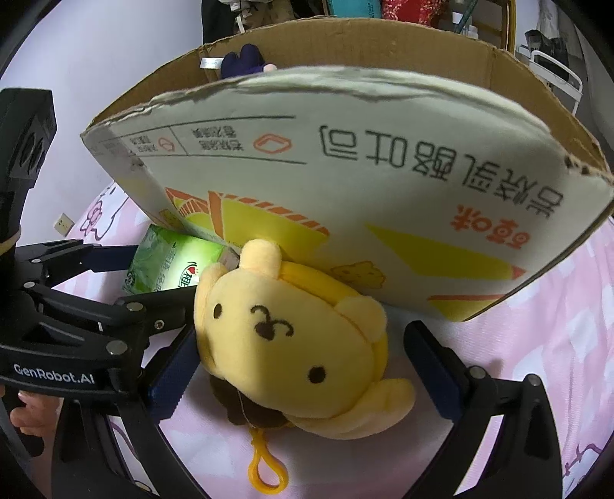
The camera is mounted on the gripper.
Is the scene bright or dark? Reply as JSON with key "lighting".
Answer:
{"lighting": "bright"}
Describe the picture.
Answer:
A black robotic gripper is positioned around a yellow plush toy with an orange clip, next to a green package and a cardboard box with upside-down printing, on a pink patterned cloth.
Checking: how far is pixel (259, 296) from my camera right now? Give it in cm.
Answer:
around 8.9 cm
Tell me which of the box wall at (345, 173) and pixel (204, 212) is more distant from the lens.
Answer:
pixel (204, 212)
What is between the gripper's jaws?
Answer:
a yellow plush toy
